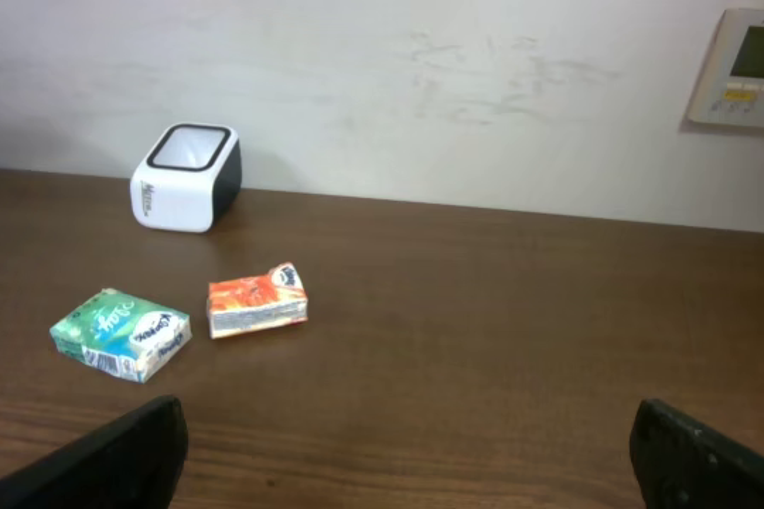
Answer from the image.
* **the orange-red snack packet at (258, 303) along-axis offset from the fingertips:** 23.6 cm
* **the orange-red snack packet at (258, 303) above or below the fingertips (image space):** Above
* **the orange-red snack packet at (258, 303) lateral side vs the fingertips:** Left
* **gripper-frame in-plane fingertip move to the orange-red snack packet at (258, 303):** Left: 11.7 cm, down: 11.2 cm
